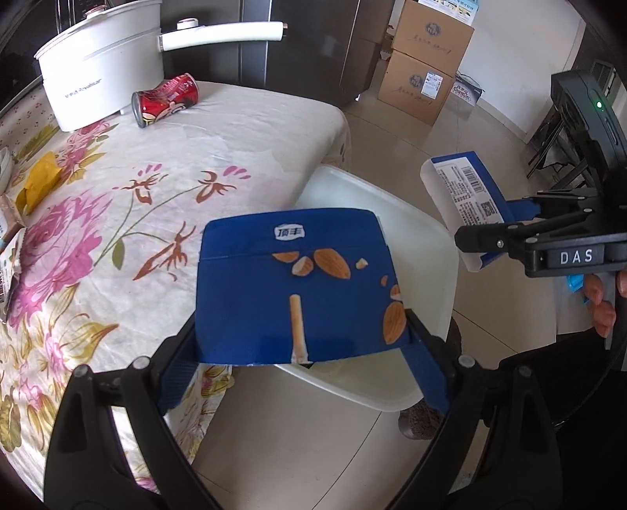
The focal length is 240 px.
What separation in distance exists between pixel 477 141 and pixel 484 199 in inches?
55.33

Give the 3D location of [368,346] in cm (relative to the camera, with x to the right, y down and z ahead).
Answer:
(2.6, 3.9, 8.7)

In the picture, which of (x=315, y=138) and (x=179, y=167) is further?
(x=315, y=138)

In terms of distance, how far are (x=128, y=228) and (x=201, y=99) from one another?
8.84 inches

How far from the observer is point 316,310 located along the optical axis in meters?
0.09

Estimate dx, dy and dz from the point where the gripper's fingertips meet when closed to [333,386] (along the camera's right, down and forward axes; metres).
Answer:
(0.024, 0.071, 0.030)

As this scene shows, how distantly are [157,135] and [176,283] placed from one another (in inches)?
7.59

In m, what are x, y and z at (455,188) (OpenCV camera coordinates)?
(0.114, -0.043, 0.150)

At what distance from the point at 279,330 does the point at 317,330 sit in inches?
0.58

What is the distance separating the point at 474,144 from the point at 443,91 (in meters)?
0.40

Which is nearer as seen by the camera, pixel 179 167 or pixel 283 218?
pixel 283 218

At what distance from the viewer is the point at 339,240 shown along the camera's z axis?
0.353ft

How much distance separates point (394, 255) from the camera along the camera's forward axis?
1.091 feet

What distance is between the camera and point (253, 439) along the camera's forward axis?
31.9 cm

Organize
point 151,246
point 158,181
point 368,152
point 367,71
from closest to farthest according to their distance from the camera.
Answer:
point 151,246 → point 158,181 → point 368,152 → point 367,71

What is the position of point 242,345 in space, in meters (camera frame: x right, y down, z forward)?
(-0.024, 0.038, 0.087)

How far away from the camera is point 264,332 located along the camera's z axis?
89 mm

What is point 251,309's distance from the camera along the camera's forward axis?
0.09 m

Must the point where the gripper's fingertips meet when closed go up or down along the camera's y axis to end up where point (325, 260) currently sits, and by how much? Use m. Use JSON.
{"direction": "up", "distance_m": 0.029}

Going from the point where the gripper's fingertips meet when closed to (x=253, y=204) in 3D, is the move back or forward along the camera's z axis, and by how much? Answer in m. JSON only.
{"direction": "forward", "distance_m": 0.045}

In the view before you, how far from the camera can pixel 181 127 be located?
22.8 centimetres

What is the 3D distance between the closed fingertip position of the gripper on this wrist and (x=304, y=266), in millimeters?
39

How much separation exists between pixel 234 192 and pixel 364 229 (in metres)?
0.11

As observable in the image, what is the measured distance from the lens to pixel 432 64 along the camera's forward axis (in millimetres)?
739

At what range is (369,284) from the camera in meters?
0.10

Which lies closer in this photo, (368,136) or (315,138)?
(315,138)

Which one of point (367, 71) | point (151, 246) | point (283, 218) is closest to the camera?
point (283, 218)
